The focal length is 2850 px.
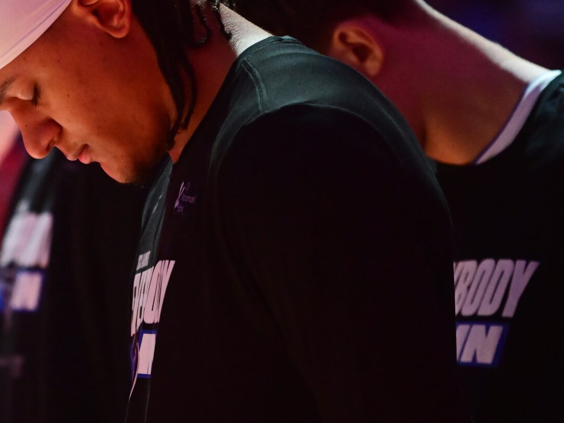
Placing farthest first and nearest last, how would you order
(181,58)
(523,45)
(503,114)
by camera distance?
(523,45) → (503,114) → (181,58)

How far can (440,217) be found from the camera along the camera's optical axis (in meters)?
3.13

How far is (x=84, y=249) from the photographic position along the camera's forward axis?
16.4ft

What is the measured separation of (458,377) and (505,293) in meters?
1.10

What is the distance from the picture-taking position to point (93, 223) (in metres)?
5.00

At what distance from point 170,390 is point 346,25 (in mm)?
1413

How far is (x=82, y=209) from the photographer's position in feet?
16.5

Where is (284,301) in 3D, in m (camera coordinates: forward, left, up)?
(3.03, 0.00, -0.10)

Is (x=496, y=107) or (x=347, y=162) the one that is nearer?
(x=347, y=162)

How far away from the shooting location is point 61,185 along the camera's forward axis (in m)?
5.16

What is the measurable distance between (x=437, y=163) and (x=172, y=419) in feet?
4.56

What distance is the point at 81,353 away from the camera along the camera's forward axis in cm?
506

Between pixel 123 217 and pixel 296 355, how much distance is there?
181cm

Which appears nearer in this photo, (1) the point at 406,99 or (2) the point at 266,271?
(2) the point at 266,271

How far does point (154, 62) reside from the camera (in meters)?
3.57

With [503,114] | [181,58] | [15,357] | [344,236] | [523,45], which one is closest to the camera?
[344,236]

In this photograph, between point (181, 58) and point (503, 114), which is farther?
point (503, 114)

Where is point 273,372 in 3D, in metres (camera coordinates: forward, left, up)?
(3.16, 0.01, -0.18)

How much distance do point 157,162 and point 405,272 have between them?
2.41ft

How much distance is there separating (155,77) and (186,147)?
13 centimetres

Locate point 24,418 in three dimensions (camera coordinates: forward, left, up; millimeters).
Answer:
(5066, 458, -369)

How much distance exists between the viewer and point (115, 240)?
487 centimetres

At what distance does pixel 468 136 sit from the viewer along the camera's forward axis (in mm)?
4429
